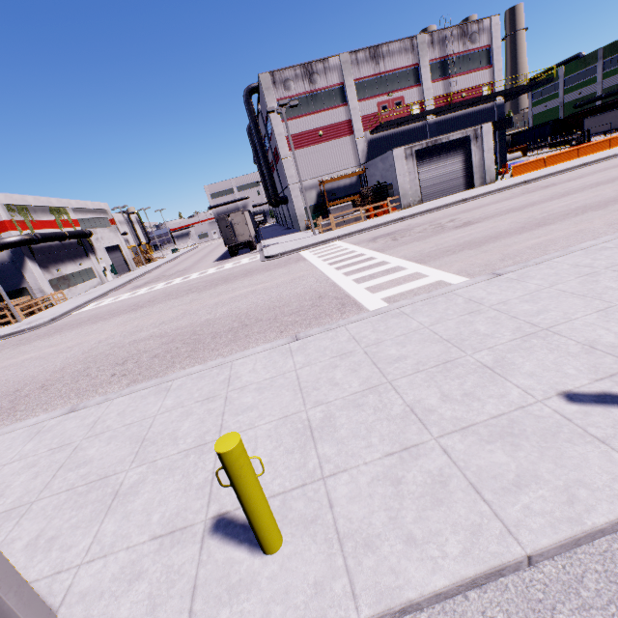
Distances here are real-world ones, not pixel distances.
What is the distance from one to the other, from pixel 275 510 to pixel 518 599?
6.71 ft

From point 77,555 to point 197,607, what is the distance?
1.71m

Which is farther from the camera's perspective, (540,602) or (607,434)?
(607,434)

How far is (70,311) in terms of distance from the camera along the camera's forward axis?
23562 mm

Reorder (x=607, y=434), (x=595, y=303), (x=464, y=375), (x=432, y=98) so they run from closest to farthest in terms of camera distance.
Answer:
(x=607, y=434), (x=464, y=375), (x=595, y=303), (x=432, y=98)

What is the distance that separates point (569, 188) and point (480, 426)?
19.8m

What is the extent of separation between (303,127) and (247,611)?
35.3 meters

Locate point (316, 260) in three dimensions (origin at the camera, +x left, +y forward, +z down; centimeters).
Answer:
(-40, 1697, -268)

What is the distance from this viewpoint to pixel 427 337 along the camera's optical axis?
18.1 ft

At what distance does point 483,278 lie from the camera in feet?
24.1

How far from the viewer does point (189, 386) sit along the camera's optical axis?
620cm

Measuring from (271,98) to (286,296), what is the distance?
1063 inches

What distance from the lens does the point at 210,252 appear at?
45094mm

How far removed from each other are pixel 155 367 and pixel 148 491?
5.12 metres

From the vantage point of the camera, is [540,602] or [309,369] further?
[309,369]

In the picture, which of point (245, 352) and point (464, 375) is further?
point (245, 352)

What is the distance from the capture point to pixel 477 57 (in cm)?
3200

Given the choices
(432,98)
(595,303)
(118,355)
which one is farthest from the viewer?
(432,98)

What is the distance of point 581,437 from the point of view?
9.79ft

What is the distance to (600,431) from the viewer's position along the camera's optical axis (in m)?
3.00

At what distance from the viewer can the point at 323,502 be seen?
10.1 feet

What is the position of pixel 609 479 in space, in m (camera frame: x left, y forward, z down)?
(-2.51, 2.58, 1.42)

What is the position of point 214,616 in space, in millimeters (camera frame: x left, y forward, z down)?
(736, 2414, 2403)
